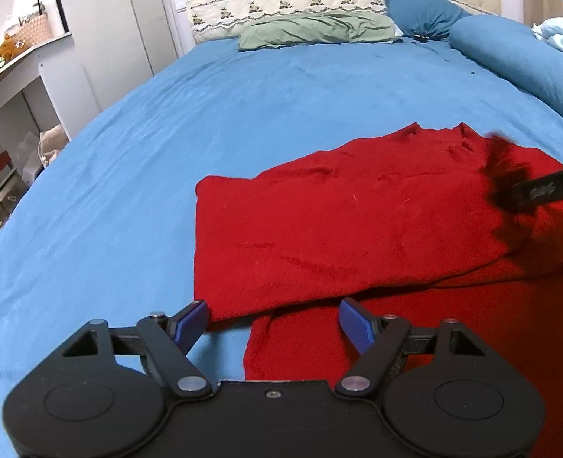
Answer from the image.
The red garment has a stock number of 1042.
Okay, the spot at pixel (207, 156) versus the spot at pixel (290, 343): which one's closer to the camera?
The spot at pixel (290, 343)

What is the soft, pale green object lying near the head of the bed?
It is a pillow.

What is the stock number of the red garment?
The stock number of the red garment is 1042.

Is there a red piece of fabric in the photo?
Yes, a piece of red fabric is in the photo.

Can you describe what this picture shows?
A black two-fingered gripper with blue pads is held over a red garment spread on a bed, with pillows at the far end and a white desk to the left.

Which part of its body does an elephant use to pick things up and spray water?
An elephant uses its trunk.

